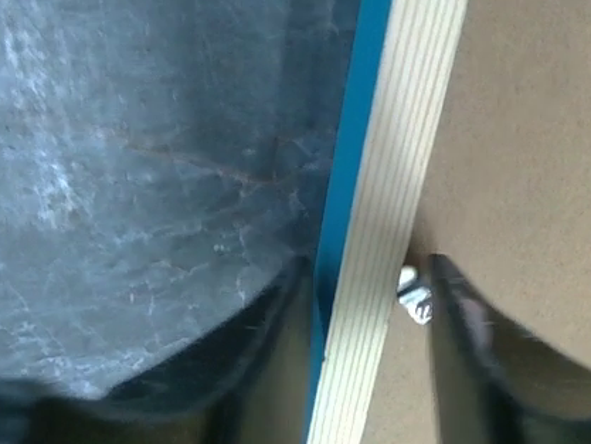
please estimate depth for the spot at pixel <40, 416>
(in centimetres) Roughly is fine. 4 cm
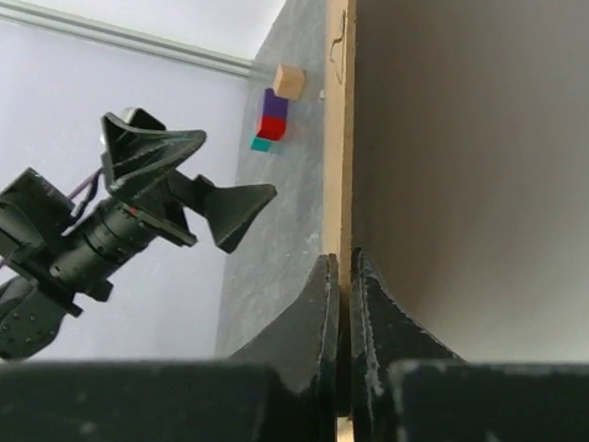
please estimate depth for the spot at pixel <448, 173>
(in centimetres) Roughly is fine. 31 cm
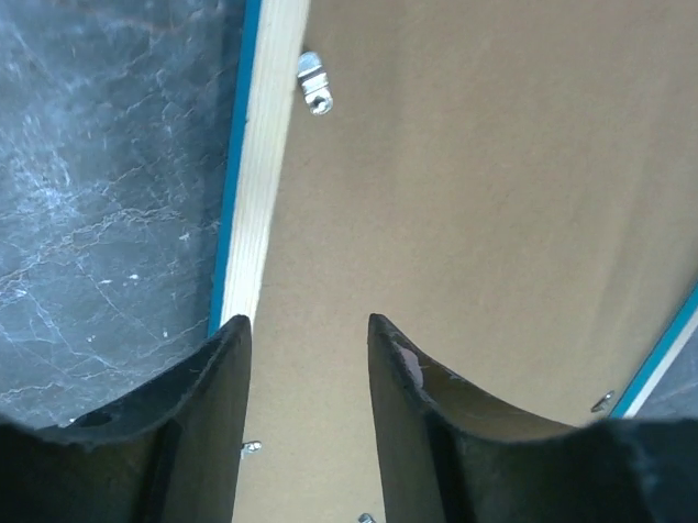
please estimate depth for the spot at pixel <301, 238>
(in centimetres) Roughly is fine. 20 cm
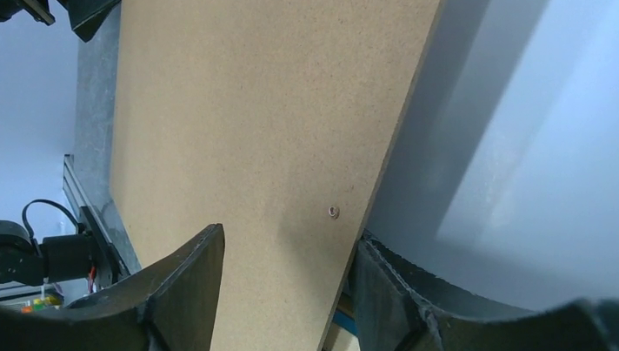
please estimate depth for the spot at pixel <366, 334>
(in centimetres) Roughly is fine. 11 cm
